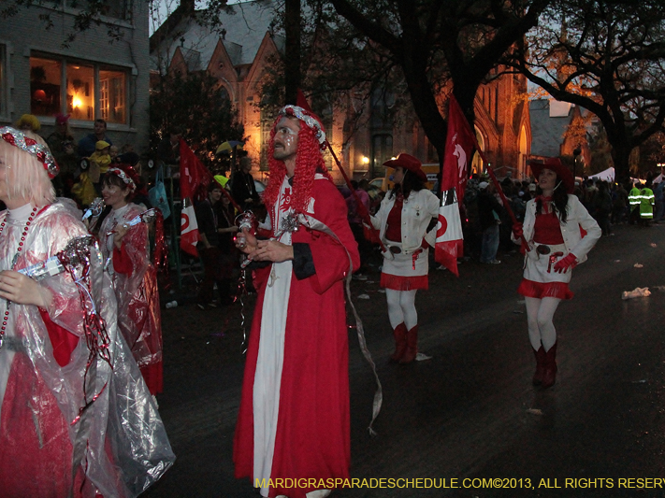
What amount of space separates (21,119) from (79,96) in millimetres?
8899

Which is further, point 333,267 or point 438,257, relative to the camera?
point 438,257

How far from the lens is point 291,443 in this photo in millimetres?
3298

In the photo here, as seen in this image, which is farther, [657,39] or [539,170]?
[657,39]

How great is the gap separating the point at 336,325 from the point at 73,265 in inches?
56.8

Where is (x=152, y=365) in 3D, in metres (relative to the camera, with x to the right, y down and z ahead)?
(-1.52, 0.99, 5.22)

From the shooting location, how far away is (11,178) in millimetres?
2840

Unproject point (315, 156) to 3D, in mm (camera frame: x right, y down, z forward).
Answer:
(-98, -538, 3591)

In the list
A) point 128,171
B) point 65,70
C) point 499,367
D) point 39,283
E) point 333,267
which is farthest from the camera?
point 65,70

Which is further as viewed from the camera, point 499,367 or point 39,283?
point 499,367

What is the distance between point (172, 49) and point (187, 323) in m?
46.8

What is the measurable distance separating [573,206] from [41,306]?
4.68 meters

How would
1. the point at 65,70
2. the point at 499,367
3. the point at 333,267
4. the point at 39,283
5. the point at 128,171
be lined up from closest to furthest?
the point at 39,283
the point at 333,267
the point at 128,171
the point at 499,367
the point at 65,70

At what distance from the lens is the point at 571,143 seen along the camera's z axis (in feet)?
226

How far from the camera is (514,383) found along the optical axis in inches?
233

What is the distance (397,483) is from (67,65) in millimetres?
15958

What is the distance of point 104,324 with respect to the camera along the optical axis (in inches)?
118

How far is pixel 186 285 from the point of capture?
11.2m

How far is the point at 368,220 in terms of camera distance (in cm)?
619

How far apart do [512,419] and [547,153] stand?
224 ft

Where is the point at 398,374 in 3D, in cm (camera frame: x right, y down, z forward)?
(66, 125, 617)

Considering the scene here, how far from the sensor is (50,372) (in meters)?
2.81

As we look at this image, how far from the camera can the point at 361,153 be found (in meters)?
42.5
